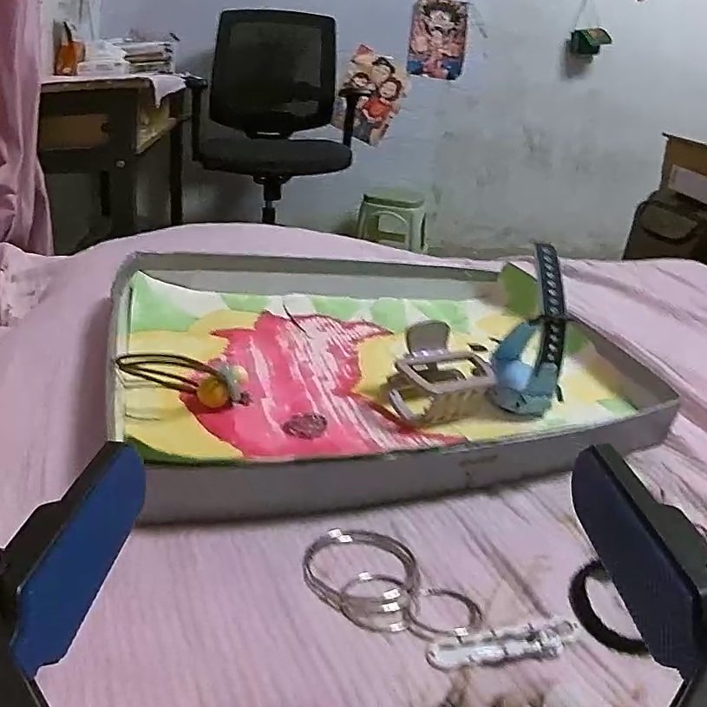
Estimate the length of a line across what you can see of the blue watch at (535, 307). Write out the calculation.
Real span ~ 11.0 cm
Edge pixels: (517, 414), (547, 244)
Apparent span = sqrt((547 - 517)**2 + (414 - 244)**2) = 173 px
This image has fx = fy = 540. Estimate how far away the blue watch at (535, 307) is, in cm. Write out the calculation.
Depth = focal length * real span / apparent span = 540 * 11.0 / 173 = 34.3 cm
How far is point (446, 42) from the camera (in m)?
2.091
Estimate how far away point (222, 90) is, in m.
1.767
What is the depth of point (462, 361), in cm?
32.8
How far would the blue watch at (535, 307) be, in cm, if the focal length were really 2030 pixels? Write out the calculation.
Depth = focal length * real span / apparent span = 2030 * 11.0 / 173 = 129.1 cm
